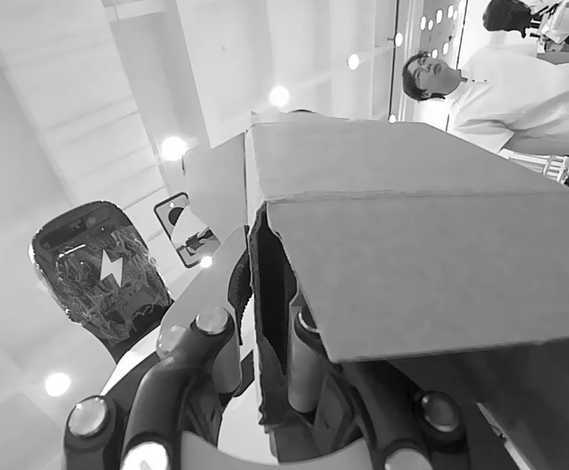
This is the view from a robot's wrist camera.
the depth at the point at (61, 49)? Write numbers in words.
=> Two hundred eighty-eight centimetres.
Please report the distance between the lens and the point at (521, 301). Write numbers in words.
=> Eight centimetres.
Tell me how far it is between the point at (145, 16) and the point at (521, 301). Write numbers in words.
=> Four hundred sixty-eight centimetres.
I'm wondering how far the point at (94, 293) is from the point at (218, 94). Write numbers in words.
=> Four hundred sixty-nine centimetres.
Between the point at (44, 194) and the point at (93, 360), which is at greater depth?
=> The point at (93, 360).
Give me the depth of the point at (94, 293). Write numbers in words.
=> Forty-eight centimetres.
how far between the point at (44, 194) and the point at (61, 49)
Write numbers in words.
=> One hundred twenty-nine centimetres.
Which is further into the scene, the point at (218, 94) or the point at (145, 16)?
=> The point at (218, 94).
